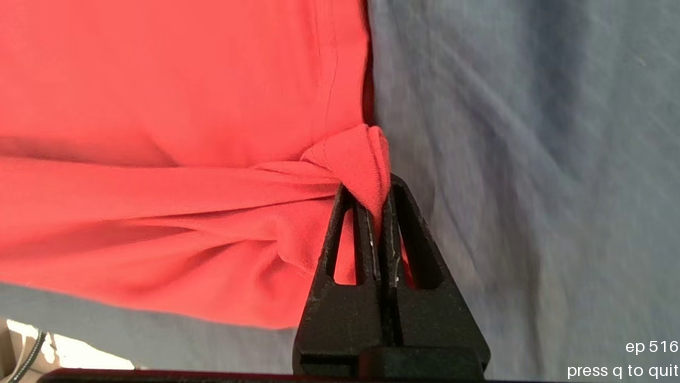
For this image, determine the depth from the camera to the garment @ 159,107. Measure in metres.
The garment @ 159,107 sits about 0.159 m away.
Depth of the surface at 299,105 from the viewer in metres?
0.144 m or so.
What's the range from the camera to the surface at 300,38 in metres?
0.137 m or so.
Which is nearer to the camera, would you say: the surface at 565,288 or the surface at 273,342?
The surface at 565,288.
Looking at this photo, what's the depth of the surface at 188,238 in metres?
It's roughly 0.152 m from the lens.
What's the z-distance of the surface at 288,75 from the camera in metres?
0.143 m, roughly.
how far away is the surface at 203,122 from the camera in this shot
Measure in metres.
That's 0.157 m.
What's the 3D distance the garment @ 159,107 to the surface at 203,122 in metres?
~0.022 m
